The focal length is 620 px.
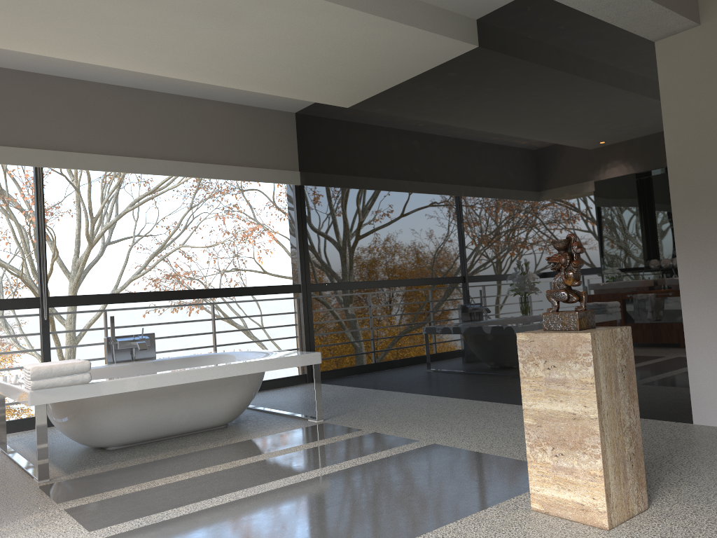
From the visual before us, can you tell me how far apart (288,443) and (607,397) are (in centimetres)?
225

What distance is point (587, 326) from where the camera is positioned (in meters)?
2.40

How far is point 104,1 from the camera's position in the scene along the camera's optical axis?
3.77 metres

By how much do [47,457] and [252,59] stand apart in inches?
123

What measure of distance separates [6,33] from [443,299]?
372 cm

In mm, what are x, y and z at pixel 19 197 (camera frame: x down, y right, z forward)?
(-710, -3676, 6728)

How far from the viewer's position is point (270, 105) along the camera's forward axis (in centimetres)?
663

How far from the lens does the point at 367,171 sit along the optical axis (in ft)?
19.6

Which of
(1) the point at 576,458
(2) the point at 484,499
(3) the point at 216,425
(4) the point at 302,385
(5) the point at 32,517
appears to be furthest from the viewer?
(4) the point at 302,385

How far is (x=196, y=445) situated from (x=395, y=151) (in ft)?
10.1

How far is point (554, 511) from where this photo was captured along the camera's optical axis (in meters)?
2.36

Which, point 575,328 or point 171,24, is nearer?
point 575,328

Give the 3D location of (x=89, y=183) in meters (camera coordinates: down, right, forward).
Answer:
(-2.08, -7.08, 16.37)

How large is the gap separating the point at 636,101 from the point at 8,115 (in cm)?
482

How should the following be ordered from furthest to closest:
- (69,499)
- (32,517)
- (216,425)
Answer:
(216,425)
(69,499)
(32,517)

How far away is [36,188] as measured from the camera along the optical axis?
5.25m

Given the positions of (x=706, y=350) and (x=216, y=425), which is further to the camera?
(x=216, y=425)

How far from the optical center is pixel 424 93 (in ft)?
17.6

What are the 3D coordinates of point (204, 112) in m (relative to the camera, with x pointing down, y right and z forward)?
(-1.52, -1.55, 6.26)

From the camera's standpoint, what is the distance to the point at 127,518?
8.84 ft

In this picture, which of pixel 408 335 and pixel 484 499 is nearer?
pixel 484 499

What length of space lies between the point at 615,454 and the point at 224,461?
7.24 feet

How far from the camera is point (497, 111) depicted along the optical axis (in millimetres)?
4746
